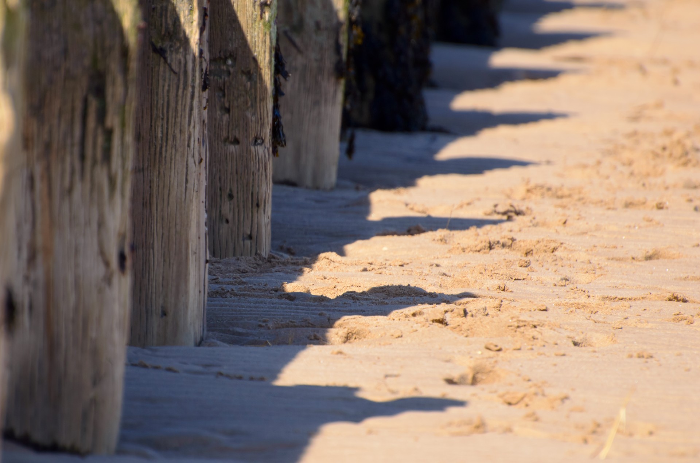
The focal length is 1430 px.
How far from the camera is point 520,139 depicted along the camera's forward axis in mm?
16531

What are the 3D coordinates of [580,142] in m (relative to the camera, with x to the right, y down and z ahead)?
(2.59, -1.00, 16.02)

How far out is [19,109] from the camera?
10.8 feet

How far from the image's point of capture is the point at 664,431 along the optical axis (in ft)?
15.5

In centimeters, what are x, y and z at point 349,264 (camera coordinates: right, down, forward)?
(0, 19, 839)

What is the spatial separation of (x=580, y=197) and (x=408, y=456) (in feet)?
24.6

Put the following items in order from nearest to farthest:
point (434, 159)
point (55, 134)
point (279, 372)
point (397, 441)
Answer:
point (55, 134), point (397, 441), point (279, 372), point (434, 159)

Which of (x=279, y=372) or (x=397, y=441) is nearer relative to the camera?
(x=397, y=441)

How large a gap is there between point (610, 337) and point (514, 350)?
0.59 metres

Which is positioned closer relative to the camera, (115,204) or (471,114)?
(115,204)

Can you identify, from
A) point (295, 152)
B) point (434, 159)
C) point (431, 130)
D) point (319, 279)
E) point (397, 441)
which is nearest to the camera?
point (397, 441)

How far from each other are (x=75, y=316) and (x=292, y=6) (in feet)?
25.0

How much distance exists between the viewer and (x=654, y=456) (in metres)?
4.36

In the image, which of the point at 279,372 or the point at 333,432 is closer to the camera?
the point at 333,432

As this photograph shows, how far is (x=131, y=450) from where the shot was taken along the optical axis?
423 centimetres

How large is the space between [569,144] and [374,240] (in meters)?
7.01

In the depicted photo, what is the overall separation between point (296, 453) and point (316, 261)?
4.21m

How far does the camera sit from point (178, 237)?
5.82m

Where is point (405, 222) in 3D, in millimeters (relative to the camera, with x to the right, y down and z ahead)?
(399, -68, 10234)

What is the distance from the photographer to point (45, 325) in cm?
392

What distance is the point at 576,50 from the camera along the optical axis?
3092cm

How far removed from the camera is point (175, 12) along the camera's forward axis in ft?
19.3

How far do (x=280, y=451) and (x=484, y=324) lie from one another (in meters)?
2.29
